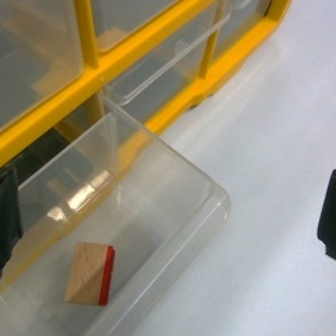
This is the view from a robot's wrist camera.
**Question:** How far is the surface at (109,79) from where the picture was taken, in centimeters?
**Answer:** 15.9 centimeters

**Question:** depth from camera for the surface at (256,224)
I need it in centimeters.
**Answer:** 24.4 centimeters

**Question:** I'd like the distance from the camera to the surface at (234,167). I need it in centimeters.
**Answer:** 26.7 centimeters

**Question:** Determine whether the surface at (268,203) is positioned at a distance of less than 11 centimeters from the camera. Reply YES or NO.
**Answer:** NO

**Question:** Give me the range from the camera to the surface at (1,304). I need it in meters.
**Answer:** 0.194 meters

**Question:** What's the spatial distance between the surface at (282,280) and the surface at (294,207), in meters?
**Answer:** 0.060 meters

